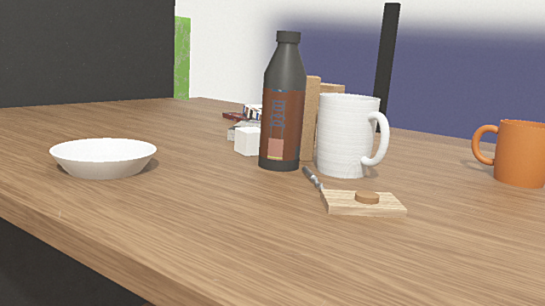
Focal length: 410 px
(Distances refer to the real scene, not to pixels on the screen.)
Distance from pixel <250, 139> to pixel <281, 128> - 84 mm
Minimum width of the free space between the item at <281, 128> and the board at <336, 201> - 94 mm
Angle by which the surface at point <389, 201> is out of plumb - 90°
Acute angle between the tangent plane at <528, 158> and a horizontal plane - 87°
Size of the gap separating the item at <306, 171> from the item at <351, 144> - 15 mm
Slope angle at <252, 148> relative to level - 90°
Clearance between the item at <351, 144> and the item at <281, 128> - 18 mm
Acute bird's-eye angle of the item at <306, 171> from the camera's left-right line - 80°
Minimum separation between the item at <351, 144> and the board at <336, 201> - 57 mm
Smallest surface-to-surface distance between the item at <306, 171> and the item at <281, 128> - 10 mm
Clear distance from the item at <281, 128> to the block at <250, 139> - 28 mm
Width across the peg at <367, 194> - 24 mm
